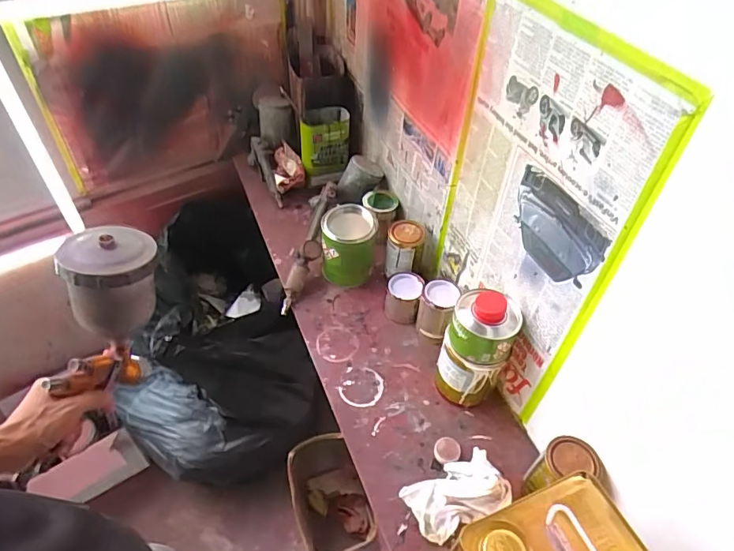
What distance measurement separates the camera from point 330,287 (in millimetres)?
1008

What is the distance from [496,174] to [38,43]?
0.910 metres

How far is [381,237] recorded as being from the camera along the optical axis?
3.541 feet

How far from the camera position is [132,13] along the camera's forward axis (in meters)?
1.015

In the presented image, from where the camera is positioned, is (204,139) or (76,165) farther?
(204,139)

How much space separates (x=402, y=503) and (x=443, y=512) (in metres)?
0.061

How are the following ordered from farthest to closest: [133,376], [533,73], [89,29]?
[89,29]
[133,376]
[533,73]

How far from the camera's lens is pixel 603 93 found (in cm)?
50.8

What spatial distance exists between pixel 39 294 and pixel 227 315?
45.0cm

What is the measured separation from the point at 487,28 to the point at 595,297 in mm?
369

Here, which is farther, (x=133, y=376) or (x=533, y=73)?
(x=133, y=376)

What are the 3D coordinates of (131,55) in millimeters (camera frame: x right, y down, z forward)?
(-515, -480, 1080)

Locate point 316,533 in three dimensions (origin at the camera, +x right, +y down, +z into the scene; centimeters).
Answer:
(-9.1, 45.9, 88.0)

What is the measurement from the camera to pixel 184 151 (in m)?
1.255

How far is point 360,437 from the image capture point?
803mm

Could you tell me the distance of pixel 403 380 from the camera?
0.872 m

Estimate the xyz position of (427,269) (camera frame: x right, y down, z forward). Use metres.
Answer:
(0.122, -0.012, 0.998)

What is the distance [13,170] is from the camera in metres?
1.058

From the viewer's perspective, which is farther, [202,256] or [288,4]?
[202,256]

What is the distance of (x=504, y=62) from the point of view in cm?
63.6

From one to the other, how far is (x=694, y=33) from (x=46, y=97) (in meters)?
1.130

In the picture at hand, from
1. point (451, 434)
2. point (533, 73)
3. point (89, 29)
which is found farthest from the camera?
point (89, 29)

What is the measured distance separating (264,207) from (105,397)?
0.645m
